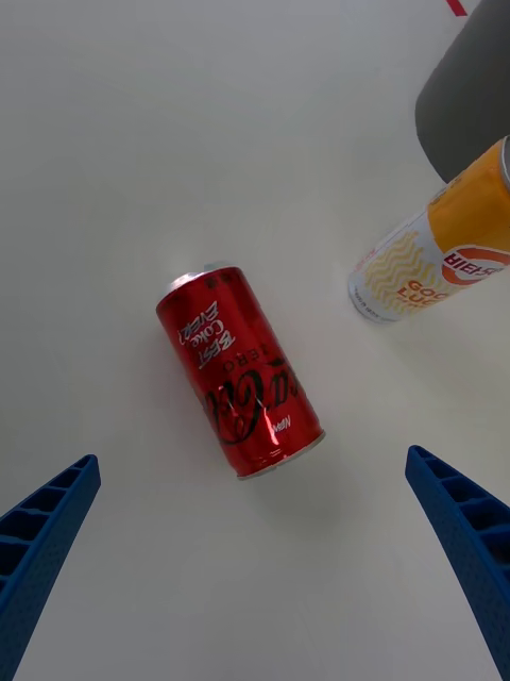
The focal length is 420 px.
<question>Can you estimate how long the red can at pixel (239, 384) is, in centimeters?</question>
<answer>10 cm end to end.</answer>
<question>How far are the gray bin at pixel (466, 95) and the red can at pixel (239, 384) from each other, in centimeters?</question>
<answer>Approximately 29 cm.</answer>
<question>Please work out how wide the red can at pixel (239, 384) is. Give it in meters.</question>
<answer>My estimate is 0.05 m.</answer>
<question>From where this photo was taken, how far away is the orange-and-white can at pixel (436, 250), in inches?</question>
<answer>Looks like 8 in.</answer>
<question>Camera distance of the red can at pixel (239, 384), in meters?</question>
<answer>It's 0.20 m away.</answer>
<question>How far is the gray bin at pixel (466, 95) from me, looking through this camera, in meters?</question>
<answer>About 0.31 m from the camera.</answer>
